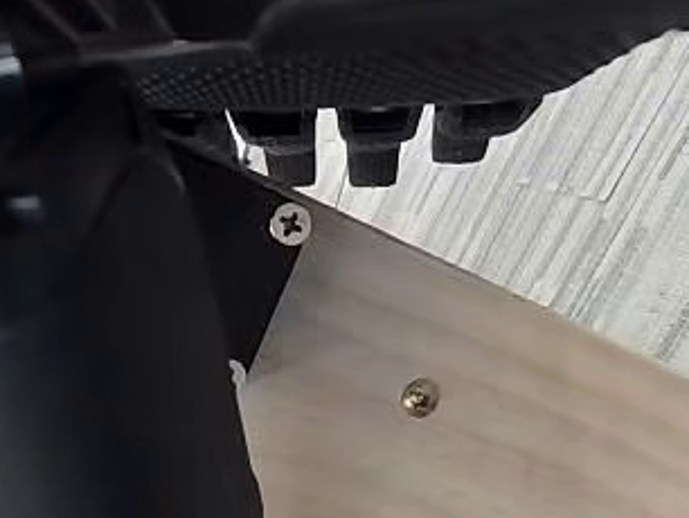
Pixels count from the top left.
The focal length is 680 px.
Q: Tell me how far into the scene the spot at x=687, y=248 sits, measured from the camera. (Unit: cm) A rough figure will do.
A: 104 cm
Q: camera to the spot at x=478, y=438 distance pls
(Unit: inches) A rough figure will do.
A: 6 in
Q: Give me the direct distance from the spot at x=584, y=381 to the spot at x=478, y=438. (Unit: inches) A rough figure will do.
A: 1 in
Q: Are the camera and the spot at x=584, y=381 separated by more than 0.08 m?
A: yes
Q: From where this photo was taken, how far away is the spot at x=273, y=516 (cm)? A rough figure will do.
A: 14 cm
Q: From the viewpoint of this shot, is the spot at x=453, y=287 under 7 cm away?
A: no
